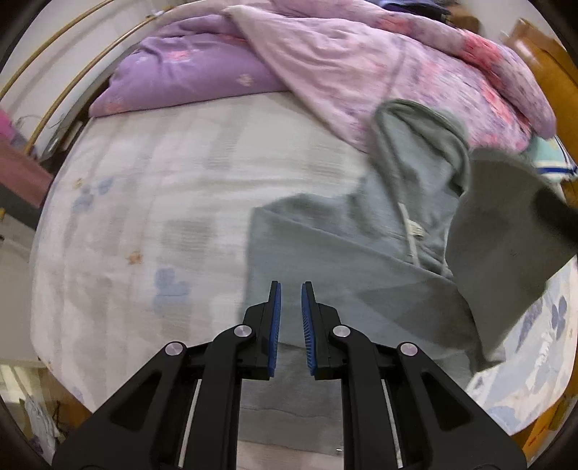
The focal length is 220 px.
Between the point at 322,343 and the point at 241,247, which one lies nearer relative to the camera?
the point at 322,343

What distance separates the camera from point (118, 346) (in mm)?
281

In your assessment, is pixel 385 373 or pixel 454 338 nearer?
pixel 385 373

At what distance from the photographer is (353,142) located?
403 millimetres

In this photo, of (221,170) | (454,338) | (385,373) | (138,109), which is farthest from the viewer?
(138,109)

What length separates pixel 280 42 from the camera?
367 millimetres

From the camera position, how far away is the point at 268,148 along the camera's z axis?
41.0 centimetres

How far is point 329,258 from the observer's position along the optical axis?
32.4 centimetres

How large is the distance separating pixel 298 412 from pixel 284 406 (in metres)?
0.023

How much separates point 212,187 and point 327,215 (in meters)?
0.214

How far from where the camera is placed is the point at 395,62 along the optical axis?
346mm

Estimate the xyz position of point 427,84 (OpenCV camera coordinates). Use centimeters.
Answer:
(29.9, -32.1, 32.9)

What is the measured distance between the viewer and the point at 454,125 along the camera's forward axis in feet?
0.963

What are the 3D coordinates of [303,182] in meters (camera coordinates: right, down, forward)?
(0.024, -0.087, 0.380)

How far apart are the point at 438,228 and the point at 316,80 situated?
0.385 m

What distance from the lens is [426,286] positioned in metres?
0.293

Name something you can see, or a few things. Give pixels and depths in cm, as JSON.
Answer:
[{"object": "grey hoodie", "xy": [325, 260], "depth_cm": 32.4}]

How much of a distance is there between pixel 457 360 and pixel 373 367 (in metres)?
0.370
